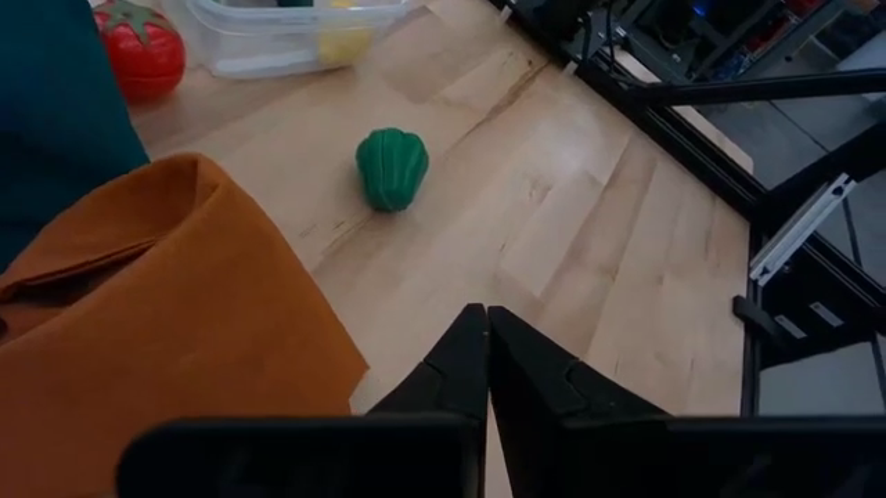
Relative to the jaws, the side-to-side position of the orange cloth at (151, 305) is 11 centimetres to the left.
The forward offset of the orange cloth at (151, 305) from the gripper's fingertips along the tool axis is 4 centimetres.
